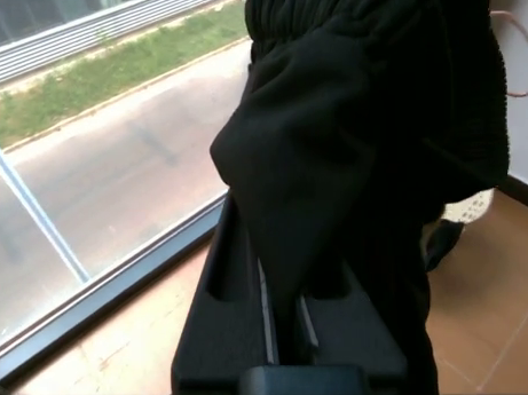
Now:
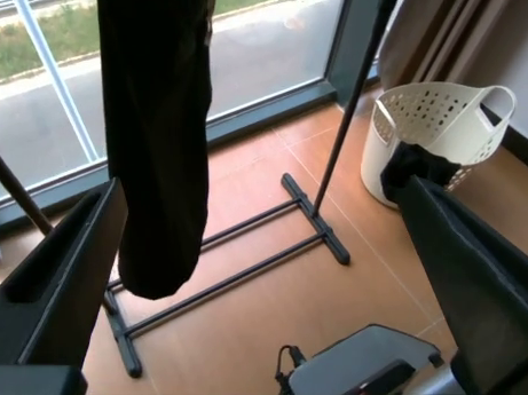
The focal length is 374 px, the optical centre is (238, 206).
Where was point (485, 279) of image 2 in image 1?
on the gripper
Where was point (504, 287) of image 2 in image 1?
on the gripper
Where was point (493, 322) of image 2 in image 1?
on the gripper
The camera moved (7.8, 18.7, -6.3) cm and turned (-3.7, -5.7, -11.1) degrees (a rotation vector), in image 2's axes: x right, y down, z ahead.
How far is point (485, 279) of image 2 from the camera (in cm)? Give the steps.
Same point in image 1: it moves with the camera, so can't triangulate
Depth by eye ≈ 11.9 cm
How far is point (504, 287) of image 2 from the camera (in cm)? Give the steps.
Same point in image 1: it moves with the camera, so can't triangulate
Depth by eye ≈ 11.2 cm
